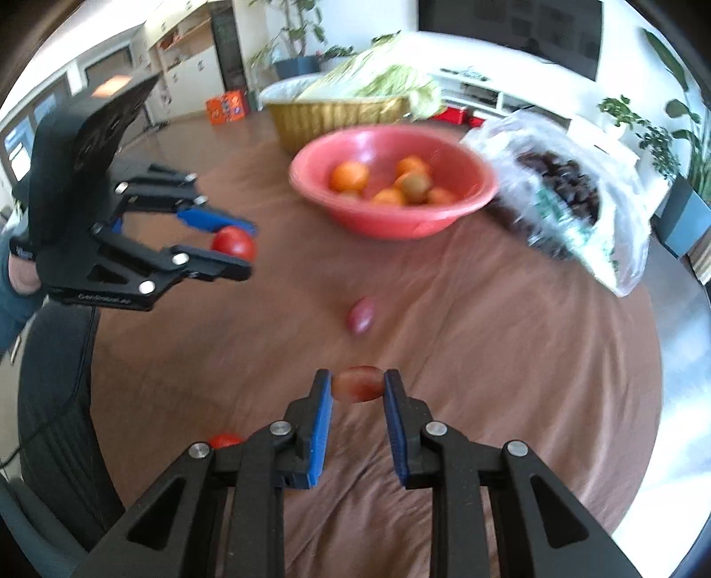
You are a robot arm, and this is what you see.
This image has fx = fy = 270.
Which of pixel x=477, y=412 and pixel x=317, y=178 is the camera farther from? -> pixel x=317, y=178
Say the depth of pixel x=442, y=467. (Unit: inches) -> 2.4 in
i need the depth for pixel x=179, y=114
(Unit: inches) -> 108.5 in
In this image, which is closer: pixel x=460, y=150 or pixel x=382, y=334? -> pixel x=382, y=334
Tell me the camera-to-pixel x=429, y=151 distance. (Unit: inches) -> 10.9 in
